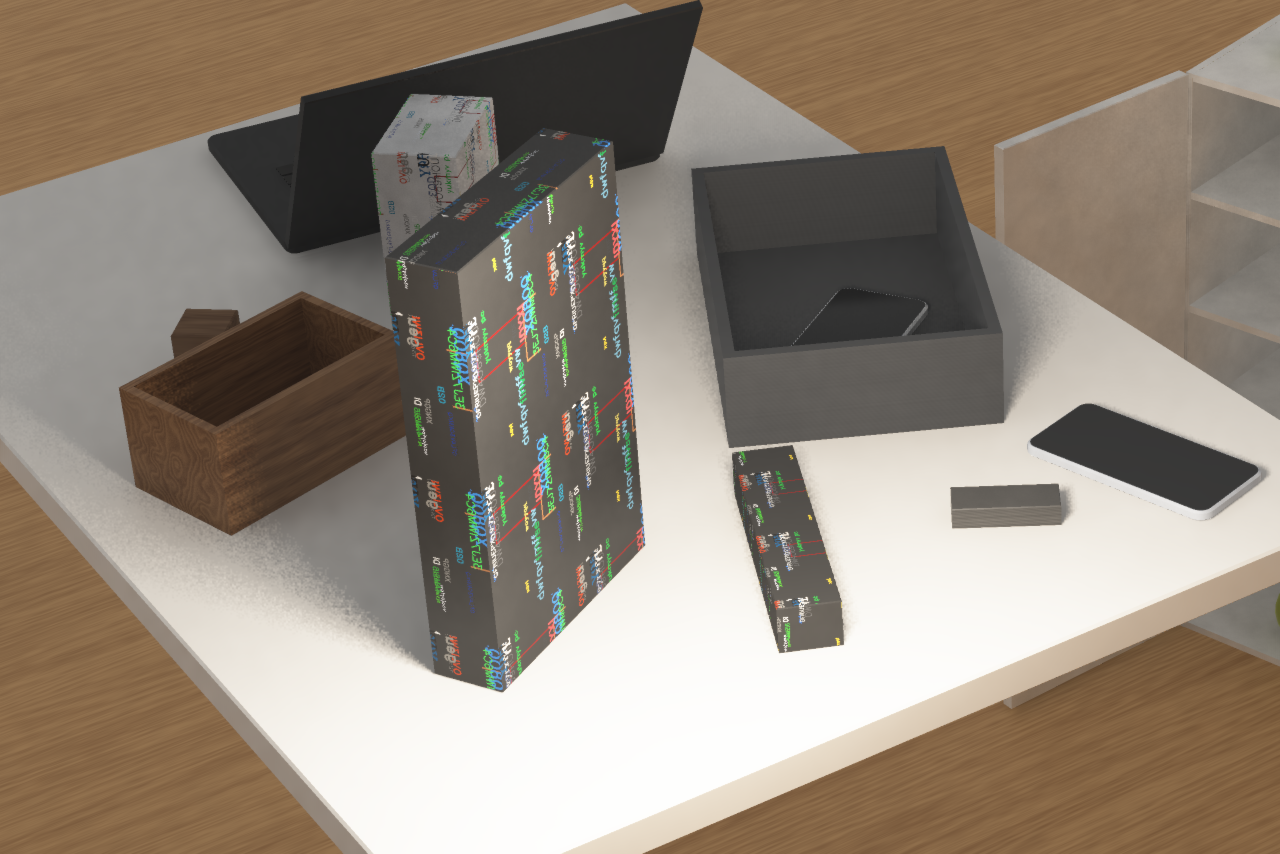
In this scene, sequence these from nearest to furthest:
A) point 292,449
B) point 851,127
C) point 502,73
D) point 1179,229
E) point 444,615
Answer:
point 444,615, point 292,449, point 502,73, point 1179,229, point 851,127

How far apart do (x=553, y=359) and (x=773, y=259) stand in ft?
1.769

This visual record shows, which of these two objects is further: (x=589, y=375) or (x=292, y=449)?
(x=292, y=449)

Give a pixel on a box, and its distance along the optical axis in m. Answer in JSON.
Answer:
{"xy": [518, 404], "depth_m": 2.188}

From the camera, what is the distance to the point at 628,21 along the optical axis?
8.836ft

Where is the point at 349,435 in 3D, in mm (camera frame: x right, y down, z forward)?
(-210, 6, 2492)

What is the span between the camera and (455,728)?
7.283 ft

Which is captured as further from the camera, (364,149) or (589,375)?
(364,149)

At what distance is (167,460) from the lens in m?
2.453

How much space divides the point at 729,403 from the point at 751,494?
0.398 ft

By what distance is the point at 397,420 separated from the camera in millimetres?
2524

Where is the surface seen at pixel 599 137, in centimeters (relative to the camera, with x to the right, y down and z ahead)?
(-3.3, -23.7, 282.3)

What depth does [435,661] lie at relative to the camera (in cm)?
226.6

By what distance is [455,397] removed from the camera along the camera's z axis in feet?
7.019

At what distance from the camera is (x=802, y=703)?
221.7cm

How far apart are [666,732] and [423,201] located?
1.790ft

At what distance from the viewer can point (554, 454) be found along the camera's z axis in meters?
2.244

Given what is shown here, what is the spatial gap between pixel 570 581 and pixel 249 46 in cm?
325.2
